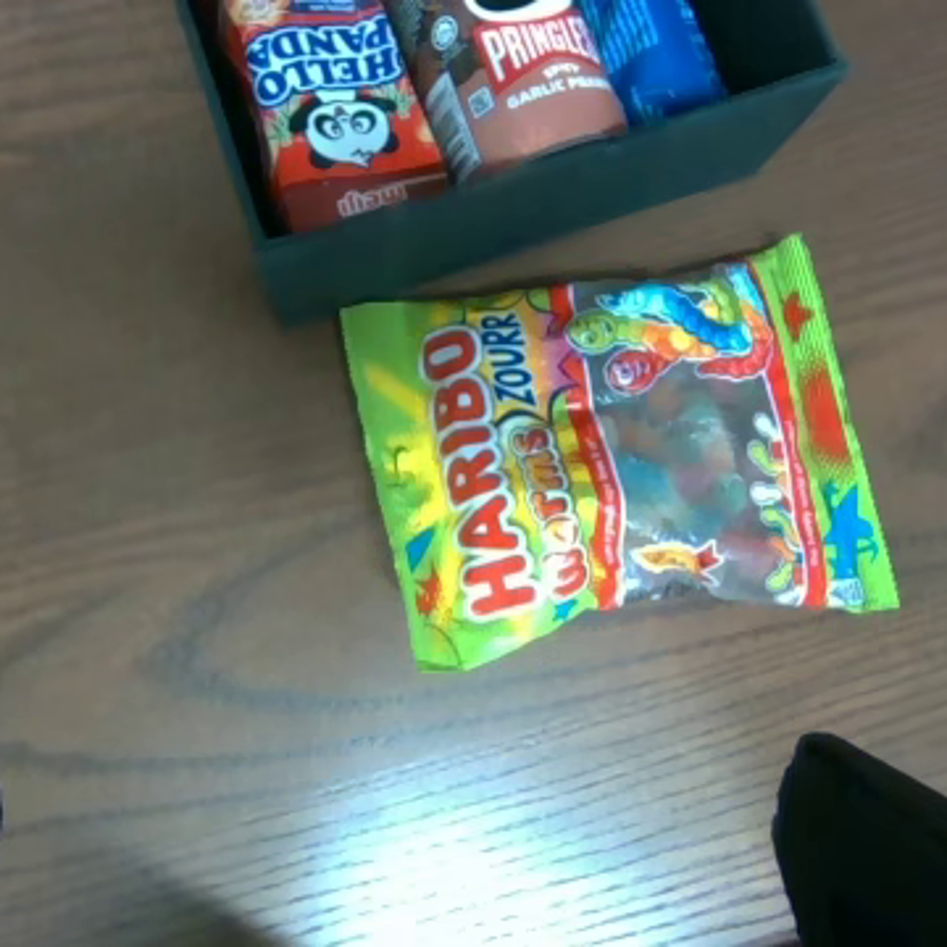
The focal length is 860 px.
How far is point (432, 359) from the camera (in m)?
0.32
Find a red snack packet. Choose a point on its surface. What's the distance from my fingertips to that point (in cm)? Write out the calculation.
Where the fingertips would meet: at (373, 777), depth ≈ 9.5 cm
Red snack packet: at (353, 156), depth ≈ 29.7 cm
Ahead = object depth - fingertip depth = 29.7 - 9.5 = 20.2 cm
Right of the fingertips ≈ -0.9 cm
Down from the fingertips ≈ -14.4 cm
Distance = sqrt(ahead^2 + right^2 + down^2) = sqrt(20.2^2 + (-0.9)^2 + (-14.4)^2) = 24.8 cm
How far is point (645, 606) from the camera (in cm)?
32.7
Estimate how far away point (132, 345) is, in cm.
34.1
